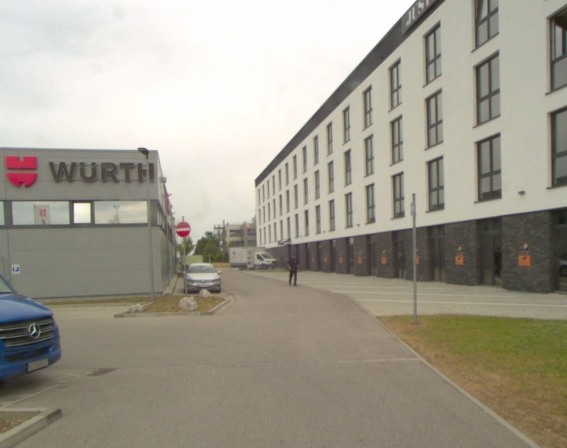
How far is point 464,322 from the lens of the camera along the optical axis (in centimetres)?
1104

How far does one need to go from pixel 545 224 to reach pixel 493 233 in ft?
9.62

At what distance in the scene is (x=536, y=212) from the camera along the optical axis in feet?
52.7

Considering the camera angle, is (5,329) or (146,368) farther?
(146,368)

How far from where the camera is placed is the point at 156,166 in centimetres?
2140

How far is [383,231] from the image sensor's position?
28700 millimetres

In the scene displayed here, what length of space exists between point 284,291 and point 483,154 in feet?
35.8

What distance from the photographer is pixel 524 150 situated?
16.8 m

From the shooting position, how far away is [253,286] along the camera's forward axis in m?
27.1

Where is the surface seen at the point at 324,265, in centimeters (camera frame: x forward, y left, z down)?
(4146, -378, 383)

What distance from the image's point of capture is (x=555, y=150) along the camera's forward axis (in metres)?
15.6

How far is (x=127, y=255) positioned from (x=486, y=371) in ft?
57.6

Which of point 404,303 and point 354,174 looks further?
point 354,174

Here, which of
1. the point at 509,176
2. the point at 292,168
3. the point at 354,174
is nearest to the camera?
the point at 509,176

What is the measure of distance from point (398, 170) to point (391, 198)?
5.78 ft

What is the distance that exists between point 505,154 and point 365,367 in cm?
1365

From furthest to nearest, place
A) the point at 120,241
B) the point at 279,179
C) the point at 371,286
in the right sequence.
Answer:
the point at 279,179 > the point at 371,286 > the point at 120,241

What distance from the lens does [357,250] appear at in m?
33.1

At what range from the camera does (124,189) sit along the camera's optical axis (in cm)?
2112

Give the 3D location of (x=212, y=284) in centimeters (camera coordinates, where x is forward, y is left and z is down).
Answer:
(2247, 343, 298)

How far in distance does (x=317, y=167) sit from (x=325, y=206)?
14.3 ft

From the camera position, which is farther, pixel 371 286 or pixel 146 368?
pixel 371 286

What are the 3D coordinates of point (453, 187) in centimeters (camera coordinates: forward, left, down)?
(2128, -789, -161)
